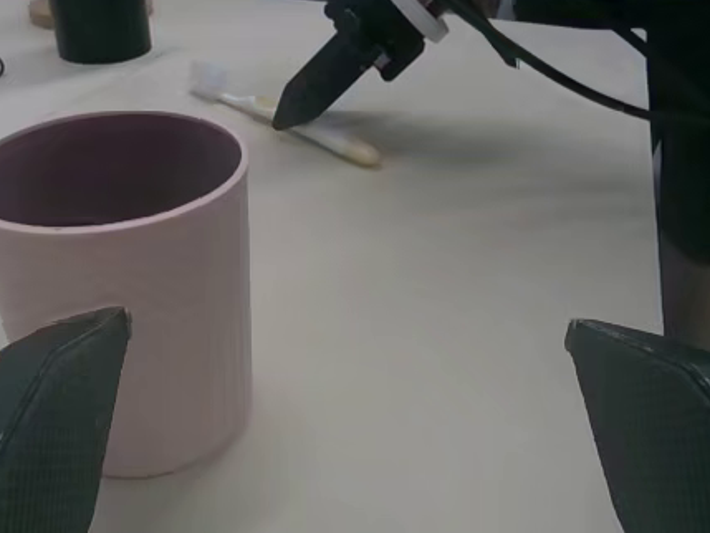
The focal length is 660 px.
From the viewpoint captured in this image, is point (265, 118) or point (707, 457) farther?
point (265, 118)

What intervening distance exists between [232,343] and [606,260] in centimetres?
21.5

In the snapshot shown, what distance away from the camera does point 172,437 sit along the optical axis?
0.597 ft

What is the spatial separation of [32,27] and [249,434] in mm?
553

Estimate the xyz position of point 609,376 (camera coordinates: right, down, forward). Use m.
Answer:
(0.035, 0.015, 0.093)

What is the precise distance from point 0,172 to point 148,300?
61 millimetres

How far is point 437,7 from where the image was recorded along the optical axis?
36.5cm

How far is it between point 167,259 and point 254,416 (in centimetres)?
9.2

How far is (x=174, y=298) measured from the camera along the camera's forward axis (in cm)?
15.7

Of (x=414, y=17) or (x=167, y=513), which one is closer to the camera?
(x=167, y=513)

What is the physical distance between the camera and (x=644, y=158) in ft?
1.37

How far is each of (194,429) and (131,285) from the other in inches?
2.24

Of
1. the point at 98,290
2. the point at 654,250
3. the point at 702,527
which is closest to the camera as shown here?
the point at 702,527

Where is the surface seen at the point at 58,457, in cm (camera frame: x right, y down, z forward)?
(-3.3, 2.2, 7.0)

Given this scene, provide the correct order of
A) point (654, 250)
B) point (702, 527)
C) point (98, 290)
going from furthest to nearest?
point (654, 250) > point (98, 290) > point (702, 527)

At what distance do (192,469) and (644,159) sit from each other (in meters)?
0.34

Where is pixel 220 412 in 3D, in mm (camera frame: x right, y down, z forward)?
(-40, 44, 190)

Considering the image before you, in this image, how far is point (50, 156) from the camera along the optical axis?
0.607 feet

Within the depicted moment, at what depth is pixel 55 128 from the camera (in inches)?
7.26

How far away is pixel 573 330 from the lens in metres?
0.10

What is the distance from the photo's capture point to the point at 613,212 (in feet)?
1.20

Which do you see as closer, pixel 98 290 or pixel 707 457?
pixel 707 457

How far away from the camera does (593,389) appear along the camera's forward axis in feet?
0.32
